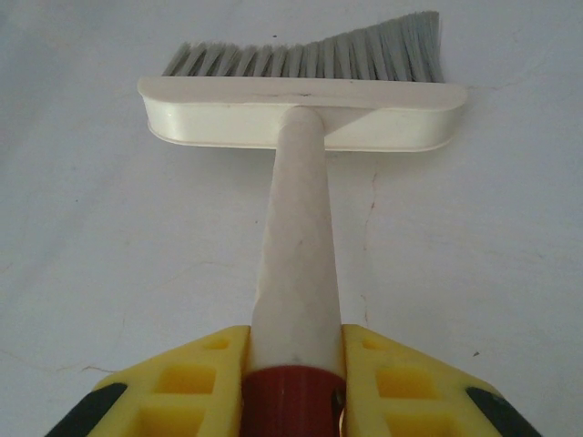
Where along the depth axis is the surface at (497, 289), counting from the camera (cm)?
16.2 centimeters
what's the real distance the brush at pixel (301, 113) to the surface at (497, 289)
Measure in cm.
11.9 centimeters
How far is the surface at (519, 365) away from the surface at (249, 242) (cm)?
14.2 centimeters
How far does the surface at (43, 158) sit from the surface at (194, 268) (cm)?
17.2 centimeters
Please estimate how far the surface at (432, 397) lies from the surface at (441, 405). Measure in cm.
0.8 centimeters
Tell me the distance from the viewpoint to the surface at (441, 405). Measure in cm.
6.2 centimeters
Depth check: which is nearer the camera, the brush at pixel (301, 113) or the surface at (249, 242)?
The brush at pixel (301, 113)
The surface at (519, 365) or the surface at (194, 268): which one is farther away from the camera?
The surface at (194, 268)
